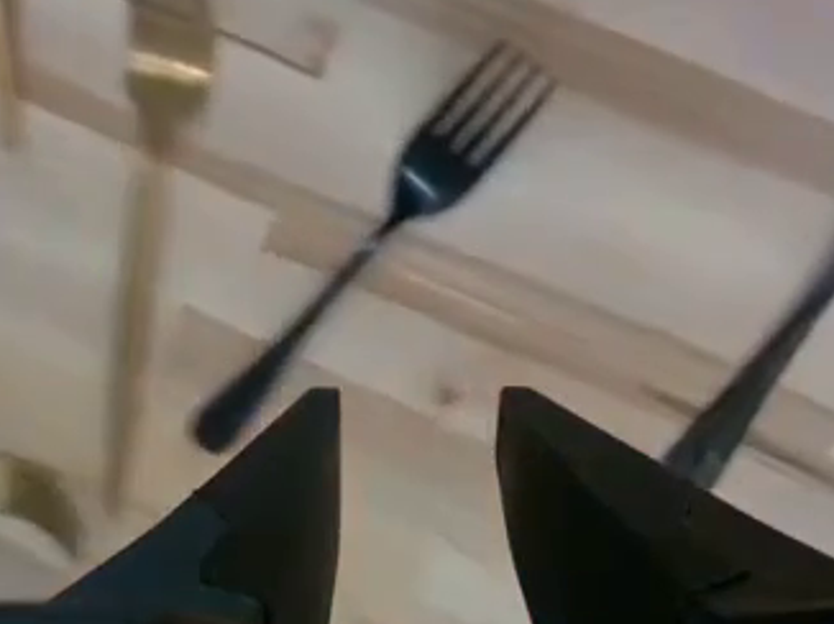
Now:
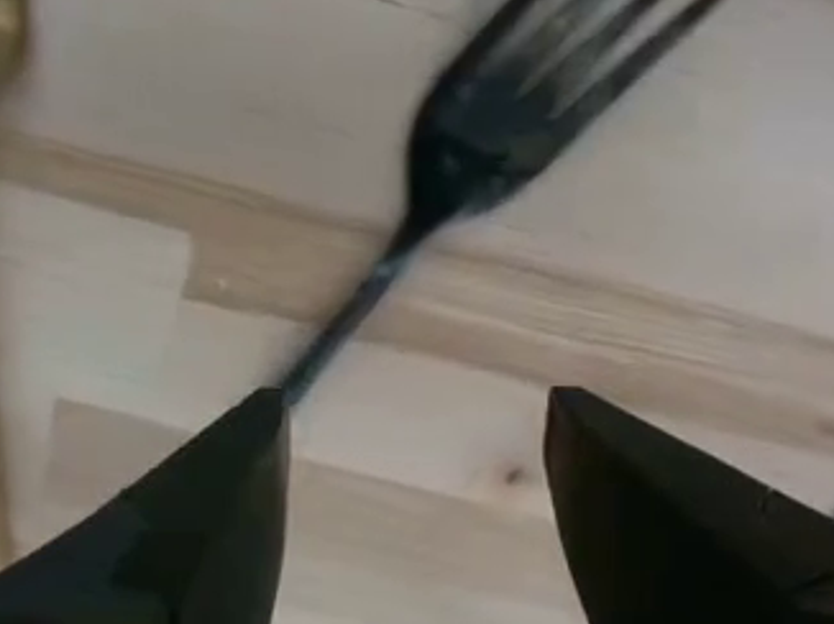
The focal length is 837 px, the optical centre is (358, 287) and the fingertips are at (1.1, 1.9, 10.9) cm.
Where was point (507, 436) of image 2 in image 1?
[442, 364]
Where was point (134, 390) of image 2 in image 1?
[225, 303]
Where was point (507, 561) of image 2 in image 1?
[442, 464]
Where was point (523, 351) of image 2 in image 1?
[454, 308]
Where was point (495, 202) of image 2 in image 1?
[437, 211]
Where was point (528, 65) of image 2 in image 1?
[455, 133]
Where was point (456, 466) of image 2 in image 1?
[411, 384]
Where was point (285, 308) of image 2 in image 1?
[316, 262]
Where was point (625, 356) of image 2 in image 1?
[513, 318]
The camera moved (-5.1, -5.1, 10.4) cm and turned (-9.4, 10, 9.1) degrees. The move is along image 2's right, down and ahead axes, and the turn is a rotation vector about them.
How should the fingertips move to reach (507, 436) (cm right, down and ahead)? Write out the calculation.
Match in image 1: (442, 364)
Lens distortion: small
With the camera's turn undone = (442, 364) rotated by (9.4, -10, -9.1) degrees = (296, 224)
Parallax in y = 224 - 436 = -212 px
Pixels from centre = 224 - 287 = -63 px
Depth = (focal length * move down - pixels from centre * move ahead) / parallax = (837 * (-5.1) - (-63) * 10.4) / (-212) = (-4268.7 - (-655.2)) / (-212) = -3613.5 / (-212) = 17.0 cm
Right of the camera = (x - centre x) * depth / focal length = (507 - 358) * 17.0 / 837 = 3.0 cm
Down from the camera = (y - centre y) * depth / focal length = (436 - 287) * 17.0 / 837 = 3.0 cm
From the fingertips = (right, down, depth) - fingertips = (3.0, 3.0, 17.0) - (1.1, 1.9, 10.9) = (1.9, 1.1, 6.1) cm
Between the fingers? no
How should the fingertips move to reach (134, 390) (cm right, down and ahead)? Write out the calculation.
Match in image 1: (225, 303)
Lens distortion: small
With the camera's turn undone = (225, 303) rotated by (9.4, -10, -9.1) degrees = (61, 197)
Parallax in y = 197 - 390 = -193 px
Pixels from centre = 197 - 287 = -90 px
Depth = (focal length * move down - pixels from centre * move ahead) / parallax = (837 * (-5.1) - (-90) * 10.4) / (-193) = (-4268.7 - (-936)) / (-193) = -3332.7 / (-193) = 17.3 cm
Right of the camera = (x - centre x) * depth / focal length = (134 - 358) * 17.3 / 837 = -4.6 cm
Down from the camera = (y - centre y) * depth / focal length = (390 - 287) * 17.3 / 837 = 2.1 cm
From the fingertips = (right, down, depth) - fingertips = (-4.6, 2.1, 17.3) - (1.1, 1.9, 10.9) = (-5.7, 0.2, 6.4) cm
Between the fingers? no
